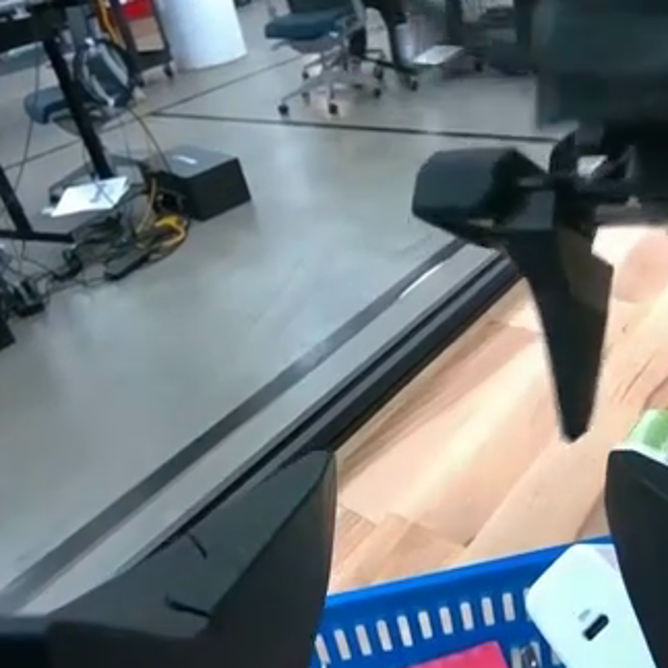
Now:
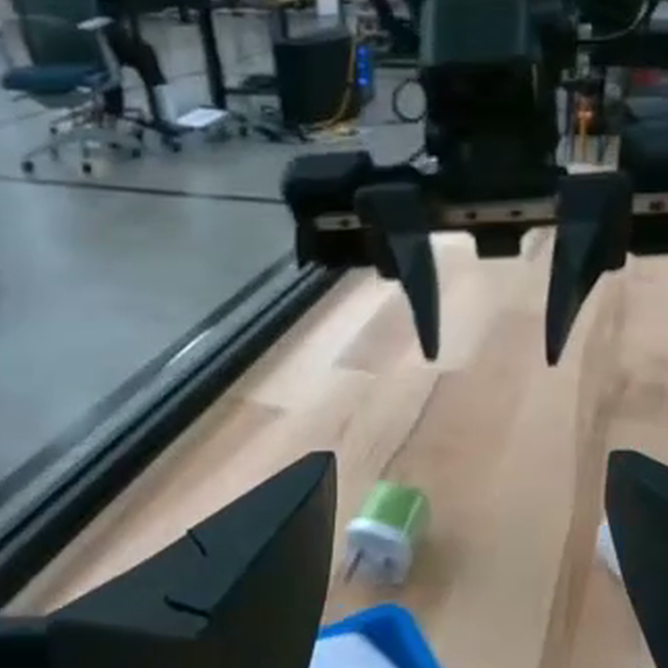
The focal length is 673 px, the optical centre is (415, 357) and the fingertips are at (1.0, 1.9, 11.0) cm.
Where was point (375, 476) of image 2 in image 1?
[639, 405]
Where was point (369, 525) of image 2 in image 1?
[637, 448]
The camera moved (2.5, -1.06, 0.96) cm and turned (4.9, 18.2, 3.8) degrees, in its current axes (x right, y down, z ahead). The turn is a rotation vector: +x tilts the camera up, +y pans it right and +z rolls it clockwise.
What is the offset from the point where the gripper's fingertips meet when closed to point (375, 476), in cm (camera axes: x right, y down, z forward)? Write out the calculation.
Match in image 1: (639, 405)
Lens distortion: small
Without the rotation = (639, 405) rotated by (-4.9, -18.2, -3.8) degrees = (423, 452)
Parallax in x = 423 − 375 = 48 px
Pixels from centre = 423 − 415 = 8 px
Depth = (focal length × move right − pixels from centre × move ahead) ÷ parallax = (673 × 2.5 − 8 × 0.96) ÷ 48 = (1682.5 − 7.68) ÷ 48 = 1674.82 ÷ 48 = 34.9 cm
Right of the camera = (x − centre x) × depth ÷ focal length = (375 − 415) × 34.9 ÷ 673 = -2.1 cm
Down from the camera = (y − centre y) × depth ÷ focal length = (476 − 357) × 34.9 ÷ 673 = 6.2 cm
Offset = (right, down, depth) − fingertips = (-2.1, 6.2, 34.9) − (1.0, 1.9, 11.0) = (-3.1, 4.3, 23.9) cm
Would the fingertips close on that exact spot? no
